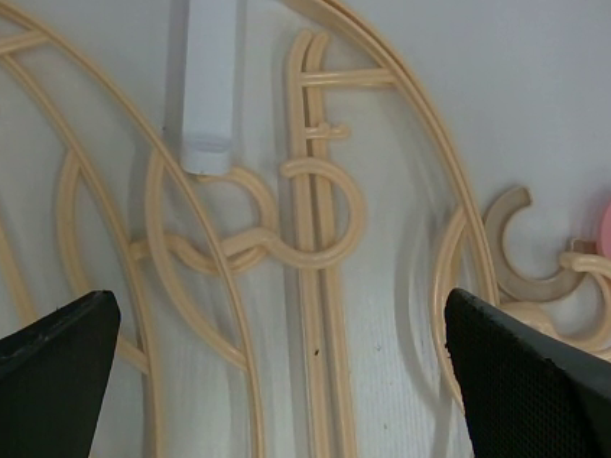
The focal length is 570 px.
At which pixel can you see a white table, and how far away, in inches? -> <553, 29>, 15.9 in
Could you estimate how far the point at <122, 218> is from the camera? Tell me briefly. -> From where the picture was taken, the point at <122, 218> is about 12.6 in away.
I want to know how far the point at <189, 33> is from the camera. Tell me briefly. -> In this image, the depth of the point at <189, 33> is roughly 12.7 in.
